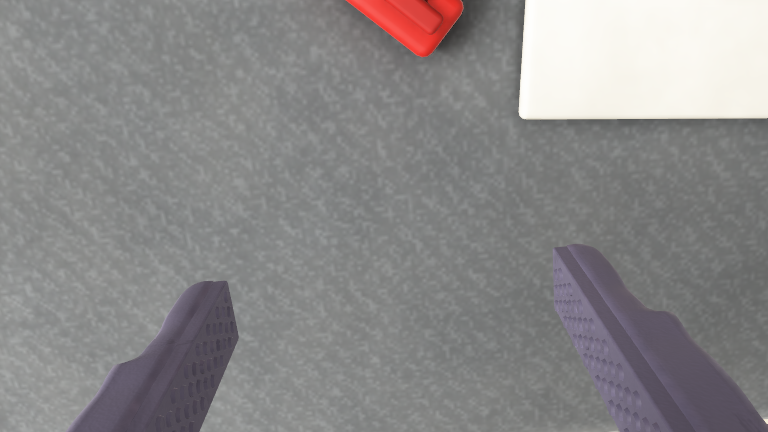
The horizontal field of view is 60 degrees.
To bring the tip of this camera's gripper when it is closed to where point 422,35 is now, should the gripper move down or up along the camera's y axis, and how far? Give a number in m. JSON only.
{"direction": "up", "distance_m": 0.082}

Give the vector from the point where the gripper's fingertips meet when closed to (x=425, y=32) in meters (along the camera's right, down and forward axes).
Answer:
(0.012, -0.082, 0.058)

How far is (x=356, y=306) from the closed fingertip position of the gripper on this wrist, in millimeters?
112

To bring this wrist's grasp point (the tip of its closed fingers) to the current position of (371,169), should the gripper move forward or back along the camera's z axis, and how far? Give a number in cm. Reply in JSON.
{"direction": "forward", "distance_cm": 9.0}

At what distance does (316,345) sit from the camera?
0.283 metres

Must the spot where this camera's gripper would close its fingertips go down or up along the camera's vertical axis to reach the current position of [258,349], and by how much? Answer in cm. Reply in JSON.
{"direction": "down", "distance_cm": 3.8}

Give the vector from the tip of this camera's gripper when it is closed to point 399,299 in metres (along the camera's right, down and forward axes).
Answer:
(0.004, 0.015, 0.108)

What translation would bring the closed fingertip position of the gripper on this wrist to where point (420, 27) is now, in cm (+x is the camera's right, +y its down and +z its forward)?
(1.0, -8.4, 5.7)

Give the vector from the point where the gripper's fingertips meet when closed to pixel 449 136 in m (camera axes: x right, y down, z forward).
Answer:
(0.023, -0.050, 0.086)

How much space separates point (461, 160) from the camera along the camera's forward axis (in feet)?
0.840

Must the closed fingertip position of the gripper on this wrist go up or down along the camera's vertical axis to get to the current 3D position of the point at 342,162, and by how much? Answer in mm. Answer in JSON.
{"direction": "up", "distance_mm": 40}

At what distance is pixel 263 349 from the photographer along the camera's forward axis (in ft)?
0.931

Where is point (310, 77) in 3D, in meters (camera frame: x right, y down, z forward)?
(-0.027, -0.052, 0.246)

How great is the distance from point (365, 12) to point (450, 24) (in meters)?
0.030

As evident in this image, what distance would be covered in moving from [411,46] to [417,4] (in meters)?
0.015

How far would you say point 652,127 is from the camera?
252 millimetres

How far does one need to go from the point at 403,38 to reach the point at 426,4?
0.046 feet

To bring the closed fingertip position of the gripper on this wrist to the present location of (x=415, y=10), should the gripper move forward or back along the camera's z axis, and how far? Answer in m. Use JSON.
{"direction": "forward", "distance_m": 0.054}

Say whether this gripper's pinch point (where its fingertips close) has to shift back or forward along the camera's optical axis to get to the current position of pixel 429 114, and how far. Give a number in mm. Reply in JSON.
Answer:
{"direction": "forward", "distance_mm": 83}

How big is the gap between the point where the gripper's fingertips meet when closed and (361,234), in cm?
10.0
